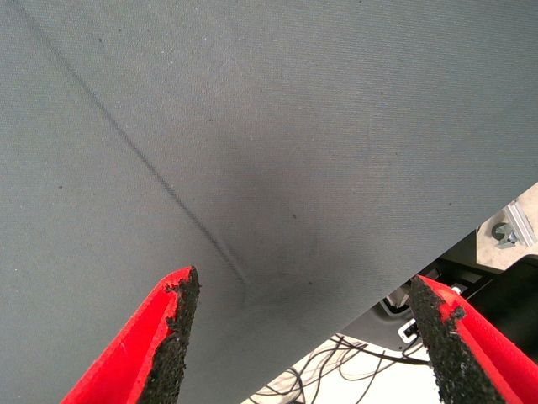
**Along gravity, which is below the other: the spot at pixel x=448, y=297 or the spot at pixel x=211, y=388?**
the spot at pixel x=211, y=388

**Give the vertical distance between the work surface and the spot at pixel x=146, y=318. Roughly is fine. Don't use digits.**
twelve centimetres

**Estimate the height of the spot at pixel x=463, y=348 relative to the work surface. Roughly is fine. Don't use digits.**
thirteen centimetres

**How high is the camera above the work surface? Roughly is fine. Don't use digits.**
nineteen centimetres

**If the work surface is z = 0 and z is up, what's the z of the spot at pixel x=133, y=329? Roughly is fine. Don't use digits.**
twelve centimetres

